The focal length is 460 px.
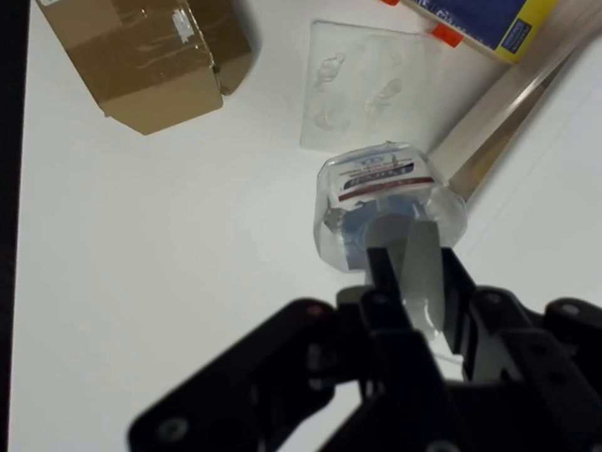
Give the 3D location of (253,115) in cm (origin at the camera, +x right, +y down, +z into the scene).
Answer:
(-4.8, -11.2, 46.9)

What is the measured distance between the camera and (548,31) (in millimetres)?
378

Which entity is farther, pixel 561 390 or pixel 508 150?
pixel 508 150

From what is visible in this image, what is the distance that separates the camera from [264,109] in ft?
1.53

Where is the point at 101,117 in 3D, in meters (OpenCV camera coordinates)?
(-0.200, -0.109, 0.474)

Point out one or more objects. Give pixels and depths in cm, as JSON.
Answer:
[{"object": "lunchbox", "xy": [494, 113], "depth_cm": 35.8}, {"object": "napkin", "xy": [352, 81], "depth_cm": 44.9}, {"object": "bottle", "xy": [377, 182], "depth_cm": 19.2}, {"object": "lid", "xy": [596, 176], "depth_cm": 35.6}, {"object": "pump", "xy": [424, 247], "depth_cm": 15.7}]

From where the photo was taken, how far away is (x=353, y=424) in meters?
0.09

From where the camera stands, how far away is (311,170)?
496mm

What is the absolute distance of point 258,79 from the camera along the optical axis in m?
0.45

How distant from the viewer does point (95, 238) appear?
543 mm

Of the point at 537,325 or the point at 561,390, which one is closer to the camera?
the point at 561,390

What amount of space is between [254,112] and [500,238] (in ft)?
0.86

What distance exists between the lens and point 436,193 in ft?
0.59

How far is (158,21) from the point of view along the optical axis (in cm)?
37.4

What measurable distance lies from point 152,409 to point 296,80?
40.3 cm

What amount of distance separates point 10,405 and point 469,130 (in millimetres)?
714

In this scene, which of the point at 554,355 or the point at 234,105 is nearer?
the point at 554,355

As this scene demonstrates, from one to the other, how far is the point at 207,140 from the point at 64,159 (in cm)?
15.3
